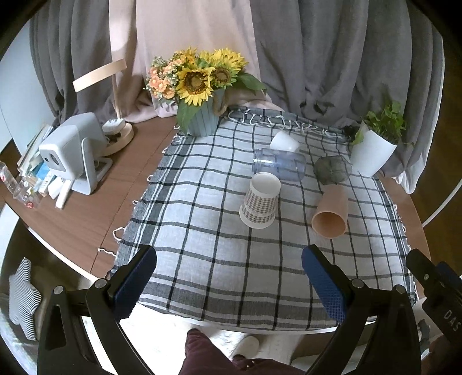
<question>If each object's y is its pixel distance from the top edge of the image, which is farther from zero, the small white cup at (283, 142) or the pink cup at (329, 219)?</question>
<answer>The pink cup</answer>
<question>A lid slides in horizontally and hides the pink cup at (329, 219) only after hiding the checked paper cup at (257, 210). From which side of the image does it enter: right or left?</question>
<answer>Left</answer>
